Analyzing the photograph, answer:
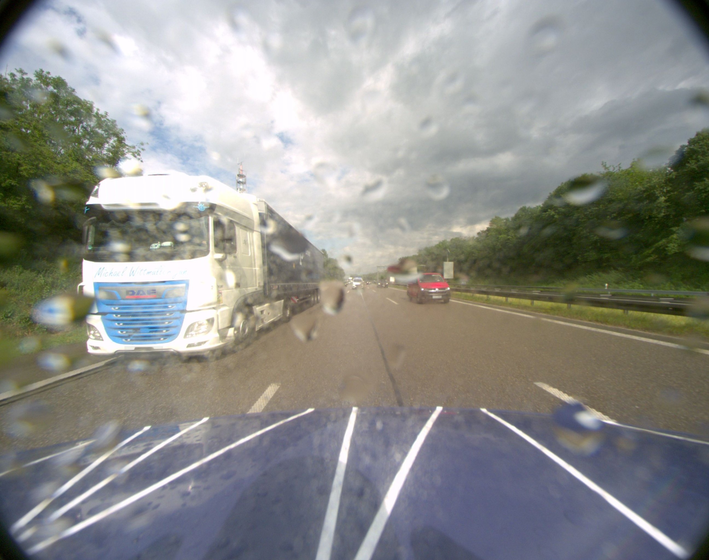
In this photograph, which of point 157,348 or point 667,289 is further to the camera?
point 667,289

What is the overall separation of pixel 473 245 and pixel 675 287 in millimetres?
53694

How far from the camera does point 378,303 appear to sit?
1834cm

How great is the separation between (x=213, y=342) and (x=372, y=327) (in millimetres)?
5402

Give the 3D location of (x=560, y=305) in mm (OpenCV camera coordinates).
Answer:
(7844, 860, 9534)

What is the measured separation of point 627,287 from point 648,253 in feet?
19.4

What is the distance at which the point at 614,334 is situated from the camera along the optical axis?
22.9 ft

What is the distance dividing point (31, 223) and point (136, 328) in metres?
14.9

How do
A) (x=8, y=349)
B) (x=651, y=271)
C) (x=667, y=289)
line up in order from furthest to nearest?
(x=651, y=271)
(x=667, y=289)
(x=8, y=349)

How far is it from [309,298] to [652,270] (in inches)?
1559

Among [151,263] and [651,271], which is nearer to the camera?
[151,263]

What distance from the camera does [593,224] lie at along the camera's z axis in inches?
1425

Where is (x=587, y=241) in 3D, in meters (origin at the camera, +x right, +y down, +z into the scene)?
(33.97, -6.09, 36.52)

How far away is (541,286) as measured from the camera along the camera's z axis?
43.0 m

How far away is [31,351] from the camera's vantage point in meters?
6.86

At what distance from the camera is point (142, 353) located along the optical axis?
4.57 m

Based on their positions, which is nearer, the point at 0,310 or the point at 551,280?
the point at 0,310

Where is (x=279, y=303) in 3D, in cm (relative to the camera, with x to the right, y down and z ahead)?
(-277, 75, 902)

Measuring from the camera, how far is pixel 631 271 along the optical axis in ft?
104

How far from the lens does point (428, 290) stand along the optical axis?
16.1 m

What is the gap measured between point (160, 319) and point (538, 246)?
59958mm

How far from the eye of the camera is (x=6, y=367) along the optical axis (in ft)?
18.5

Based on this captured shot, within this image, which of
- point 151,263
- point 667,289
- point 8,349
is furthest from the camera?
point 667,289
